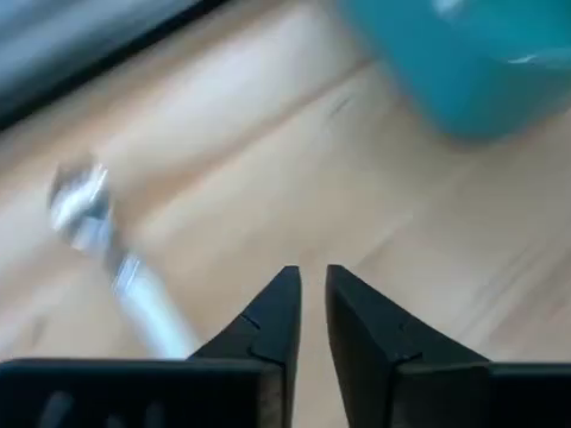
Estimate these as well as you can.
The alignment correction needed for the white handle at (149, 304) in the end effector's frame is 7.5 centimeters to the left and 4.9 centimeters down.
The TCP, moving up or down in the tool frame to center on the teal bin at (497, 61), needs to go 6.2 centimeters up.
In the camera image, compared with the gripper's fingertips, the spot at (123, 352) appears lower.
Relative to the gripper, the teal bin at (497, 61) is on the right.
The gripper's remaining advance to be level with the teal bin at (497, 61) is 5.8 centimeters.
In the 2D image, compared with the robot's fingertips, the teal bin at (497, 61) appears higher.
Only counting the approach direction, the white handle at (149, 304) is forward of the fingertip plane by 6.6 centimeters.
